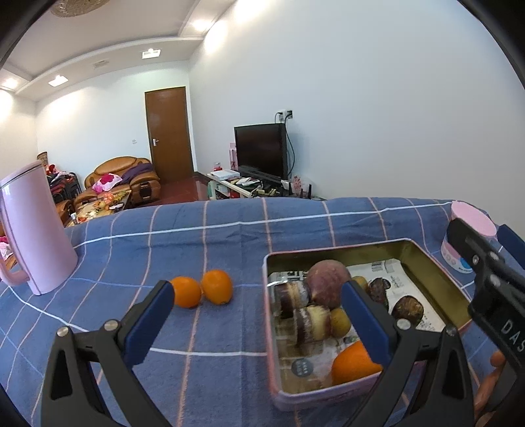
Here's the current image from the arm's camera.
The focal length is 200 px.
**Would choosing the orange @ 217,286 be an error if the request was for whichever of the orange @ 217,286 and the large dull purple-red round fruit @ 327,276 is further left in the image?**
no

**Would a robot that believes the orange @ 217,286 is further right than the large dull purple-red round fruit @ 327,276 in this view be mistaken?**
yes

